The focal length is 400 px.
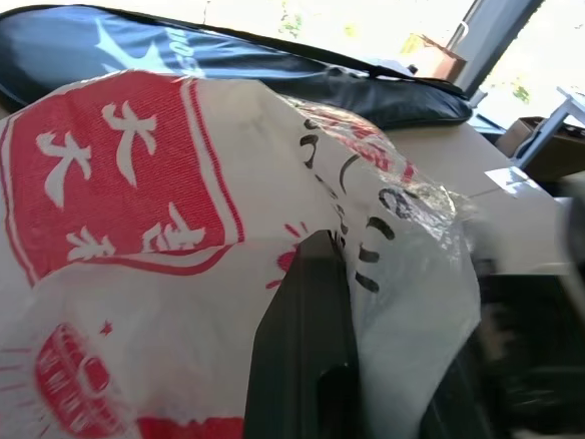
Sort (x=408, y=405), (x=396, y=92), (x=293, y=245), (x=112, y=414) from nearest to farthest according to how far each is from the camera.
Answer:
(x=408, y=405) < (x=293, y=245) < (x=112, y=414) < (x=396, y=92)

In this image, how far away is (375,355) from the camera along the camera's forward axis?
61 mm

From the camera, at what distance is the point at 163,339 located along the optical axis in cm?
12.6

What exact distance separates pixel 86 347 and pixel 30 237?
0.041 metres

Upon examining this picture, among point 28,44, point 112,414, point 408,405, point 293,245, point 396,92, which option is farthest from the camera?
point 396,92

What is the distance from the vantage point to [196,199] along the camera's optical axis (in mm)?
108

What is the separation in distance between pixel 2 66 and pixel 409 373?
1.436 ft

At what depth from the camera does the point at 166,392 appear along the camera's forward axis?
129 millimetres

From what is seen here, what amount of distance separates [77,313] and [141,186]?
0.171 ft

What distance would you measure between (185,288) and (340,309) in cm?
6.5

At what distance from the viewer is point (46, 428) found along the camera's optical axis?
138mm

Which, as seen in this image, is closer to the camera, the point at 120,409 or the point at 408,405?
the point at 408,405

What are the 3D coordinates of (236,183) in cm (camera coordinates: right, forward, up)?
(-1.4, 10.3, 0.9)

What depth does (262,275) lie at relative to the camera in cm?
10.9

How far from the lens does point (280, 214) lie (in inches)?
3.93

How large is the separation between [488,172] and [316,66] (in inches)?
11.91

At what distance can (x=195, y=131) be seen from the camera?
10.3 centimetres

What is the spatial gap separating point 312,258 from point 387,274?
0.016m

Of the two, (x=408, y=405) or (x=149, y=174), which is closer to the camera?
(x=408, y=405)

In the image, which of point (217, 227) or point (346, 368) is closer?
point (346, 368)

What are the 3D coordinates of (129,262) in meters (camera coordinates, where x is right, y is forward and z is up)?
(-0.049, 0.120, -0.013)

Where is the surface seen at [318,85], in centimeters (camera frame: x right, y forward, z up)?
(3.3, 52.5, 17.8)

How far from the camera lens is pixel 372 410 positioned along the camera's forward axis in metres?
0.060
